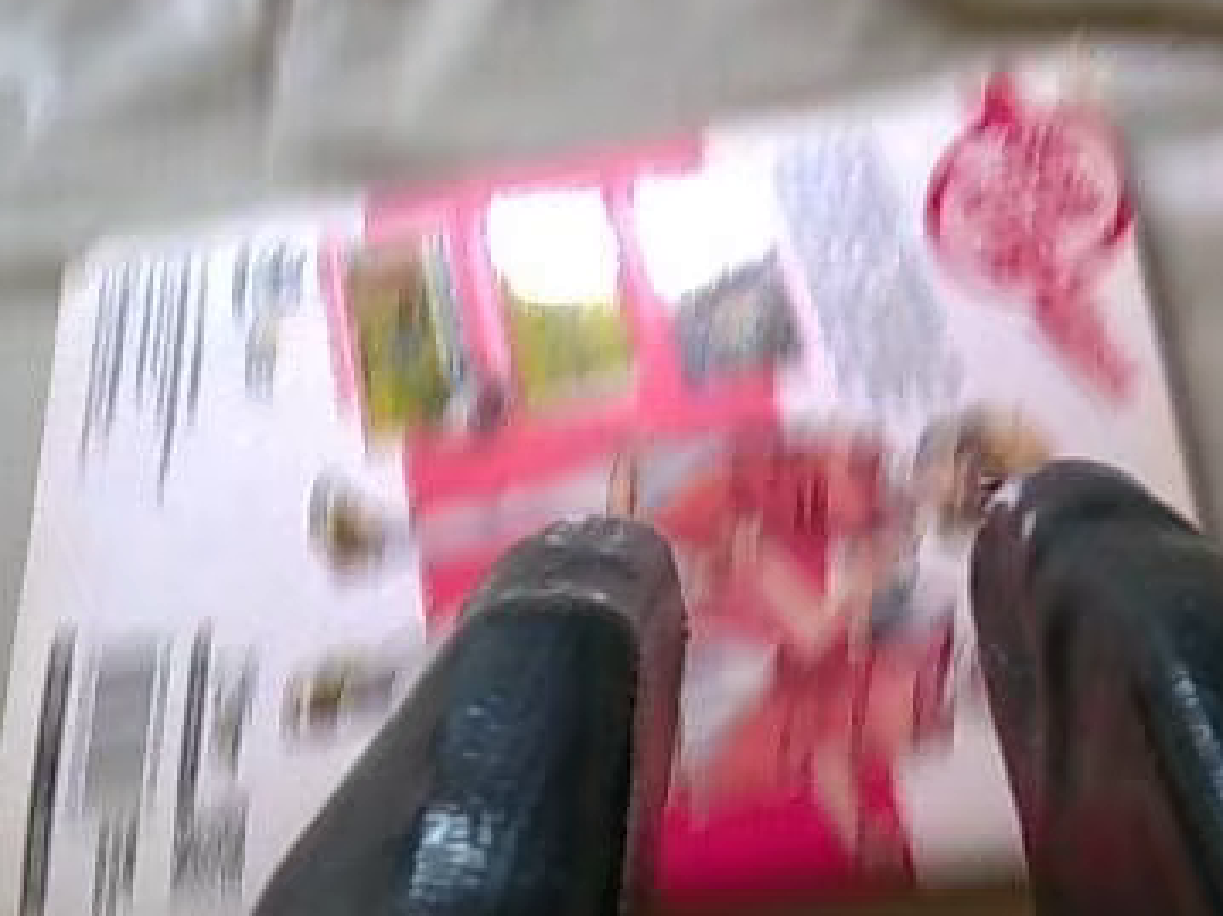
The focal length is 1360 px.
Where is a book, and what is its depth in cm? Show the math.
Position in the image: (775, 338)
Opposite edges: (25, 580), (1183, 455)
Apparent size = √((1183 − 25)² + (580 − 455)²) = 1165 px
Actual size ≈ 21.4 cm
Distance = focal length × actual size / apparent size = 1360 × 21.4 / 1165 = 25.0 cm
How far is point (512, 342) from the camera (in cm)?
25.3
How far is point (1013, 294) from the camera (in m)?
0.24
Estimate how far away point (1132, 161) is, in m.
0.24
